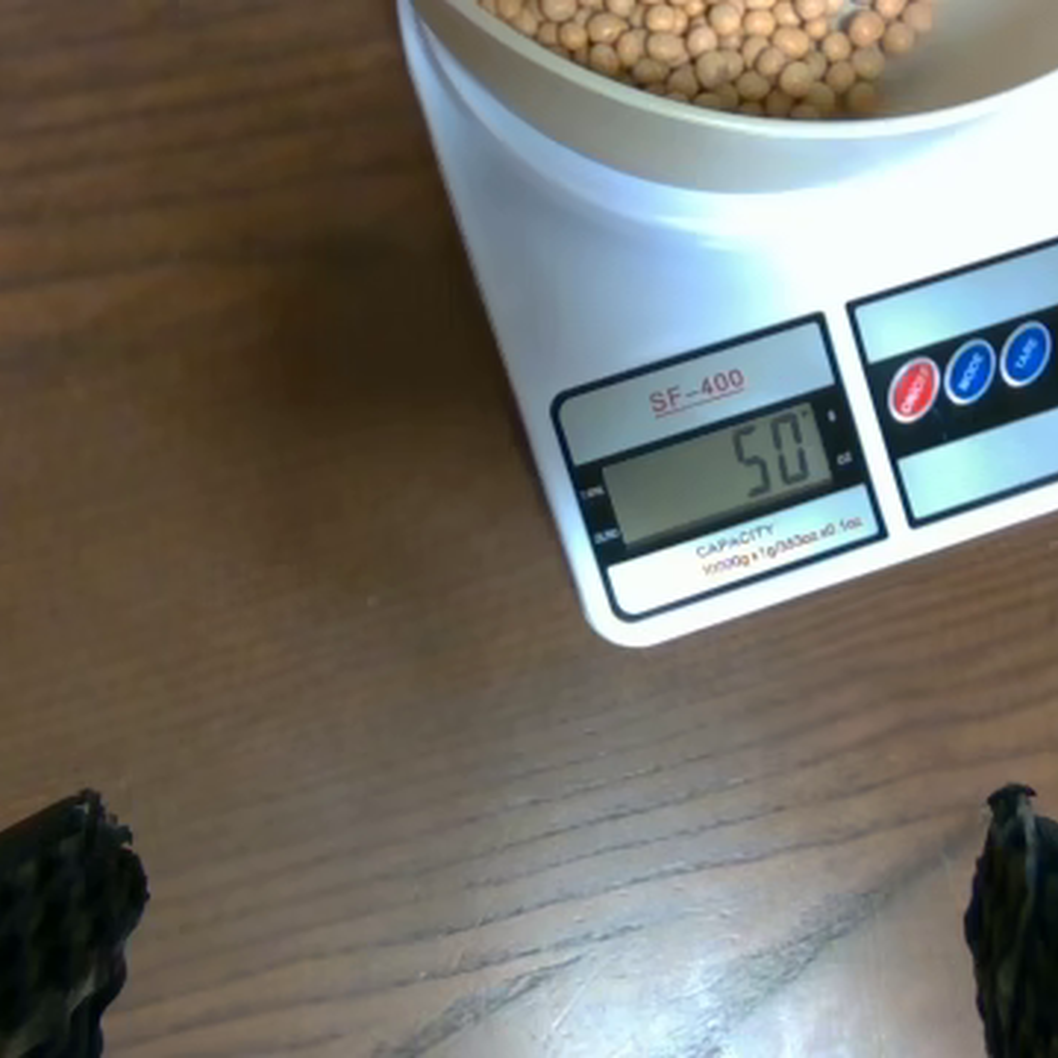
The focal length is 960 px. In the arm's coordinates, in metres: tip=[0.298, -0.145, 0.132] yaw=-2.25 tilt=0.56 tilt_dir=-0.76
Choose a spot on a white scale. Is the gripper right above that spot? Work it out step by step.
White scale: pixel (839, 377)
Spot straight below the gripper: (529, 725)
Error right in the image ≈ 0.070 m
Error up in the image ≈ 0.082 m
Image right, in the arm's axes = (cos(yaw), sin(yaw)) = (cos(-2.25), sin(-2.25)) = (-0.628, -0.778)
Image up, in the arm's axes = (-sin(yaw), cos(yaw)) = (0.778, -0.628)
Move = error right × image right + error up × image up = 0.070 × (-0.628, -0.778) + 0.082 × (0.778, -0.628) = (0.020, -0.106) m
Target = tip + move = (0.298, -0.145) + (0.020, -0.106) = (0.318, -0.251) m
Distance to move = √(0.020² + (-0.106)²) = 0.108 m
Lined up (within 0.02 m)? 0.108 ≥ 0.02, so no
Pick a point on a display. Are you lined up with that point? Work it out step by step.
Display: pixel (747, 465)
Spot straight below the gripper: (529, 725)
Error right in the image ≈ 0.049 m
Error up in the image ≈ 0.062 m
Image right, in the arm's axes = (cos(yaw), sin(yaw)) = (cos(-2.25), sin(-2.25)) = (-0.628, -0.778)
Image up, in the arm's axes = (-sin(yaw), cos(yaw)) = (0.778, -0.628)
Move = error right × image right + error up × image up = 0.049 × (-0.628, -0.778) + 0.062 × (0.778, -0.628) = (0.017, -0.077) m
Target = tip + move = (0.298, -0.145) + (0.017, -0.077) = (0.315, -0.222) m
Distance to move = √(0.017² + (-0.077)²) = 0.079 m
Lined up (within 0.02 m)? 0.079 ≥ 0.02, so no
